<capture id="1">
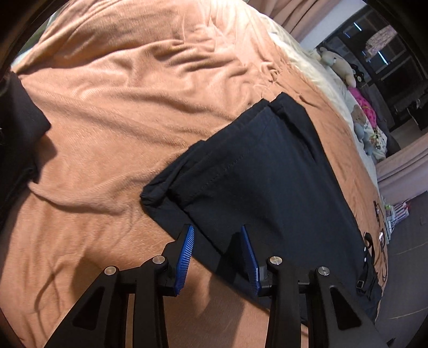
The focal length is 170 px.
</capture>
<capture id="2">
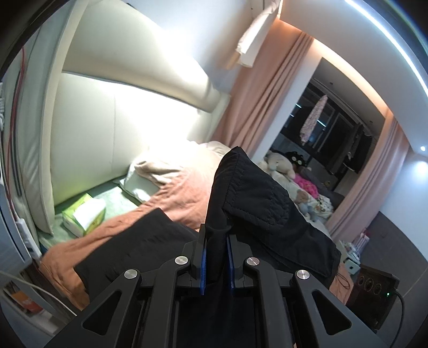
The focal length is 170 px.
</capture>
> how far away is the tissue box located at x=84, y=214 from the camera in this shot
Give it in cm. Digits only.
30.6
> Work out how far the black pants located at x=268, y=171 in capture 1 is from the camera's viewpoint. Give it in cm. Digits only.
16.0
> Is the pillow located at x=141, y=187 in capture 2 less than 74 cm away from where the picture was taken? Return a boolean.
True
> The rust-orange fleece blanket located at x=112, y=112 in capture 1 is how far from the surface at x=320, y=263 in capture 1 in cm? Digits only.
29.5
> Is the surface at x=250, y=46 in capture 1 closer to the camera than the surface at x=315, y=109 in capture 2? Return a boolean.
True
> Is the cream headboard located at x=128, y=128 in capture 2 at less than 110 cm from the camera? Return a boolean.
True
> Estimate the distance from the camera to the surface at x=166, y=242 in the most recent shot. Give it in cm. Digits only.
30.6
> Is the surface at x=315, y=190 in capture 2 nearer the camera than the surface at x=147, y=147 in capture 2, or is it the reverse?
surface at x=147, y=147 in capture 2
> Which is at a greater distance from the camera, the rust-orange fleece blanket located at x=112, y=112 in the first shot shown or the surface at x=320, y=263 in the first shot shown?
surface at x=320, y=263 in the first shot shown
